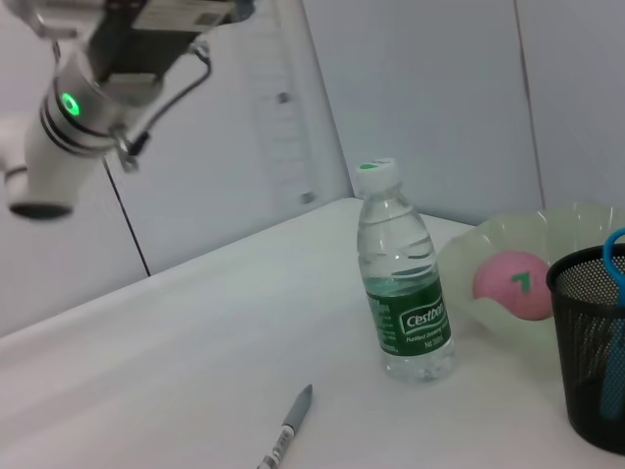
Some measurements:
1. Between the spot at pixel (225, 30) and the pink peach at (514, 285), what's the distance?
59.9 cm
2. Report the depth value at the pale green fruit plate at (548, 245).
58.1 cm
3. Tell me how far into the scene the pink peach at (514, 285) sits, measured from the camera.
49.1 cm
